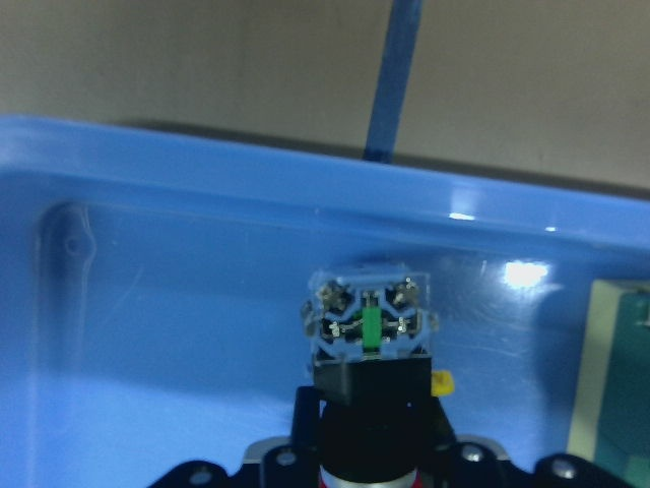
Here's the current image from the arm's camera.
Taking depth into account, pixel (24, 359) and pixel (129, 82) are 11.1 cm apart.
The Euclidean distance from pixel (170, 333) to pixel (520, 136) measures 15.1 cm.
The estimated depth of pixel (303, 224) from the camera is 17.6 cm.
Pixel (439, 350) lies at a distance from pixel (303, 224) of about 7.6 cm.
